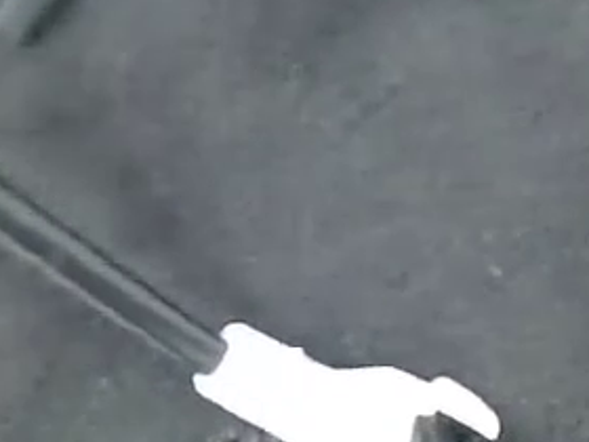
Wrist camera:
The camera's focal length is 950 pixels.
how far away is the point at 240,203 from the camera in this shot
Depth: 10.3cm.
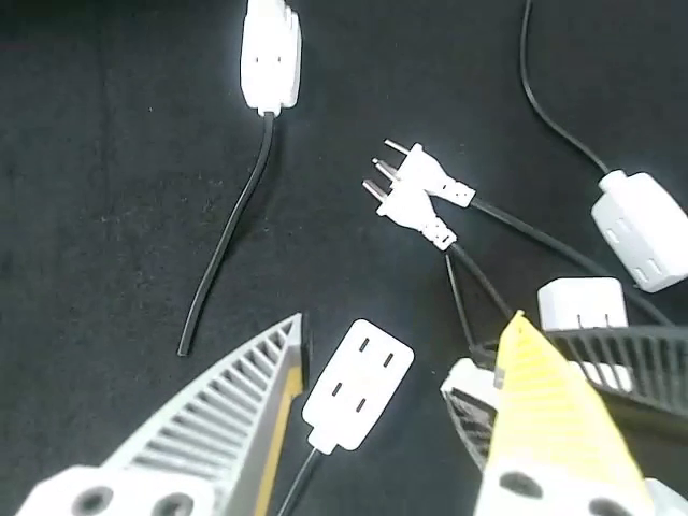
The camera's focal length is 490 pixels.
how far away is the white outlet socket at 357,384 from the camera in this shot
Depth: 21.4cm.
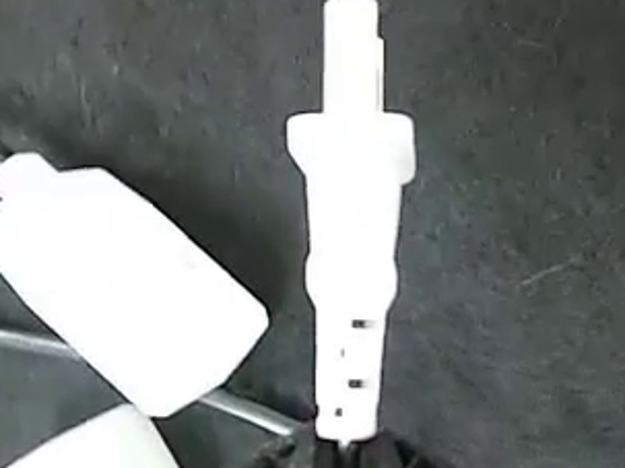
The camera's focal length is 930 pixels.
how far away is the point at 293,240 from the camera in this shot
Depth: 18.5cm.
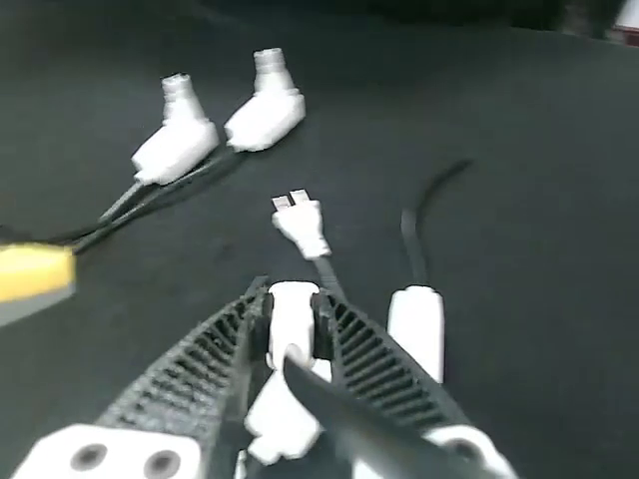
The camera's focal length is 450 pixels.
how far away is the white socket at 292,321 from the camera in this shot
Depth: 12.1cm.
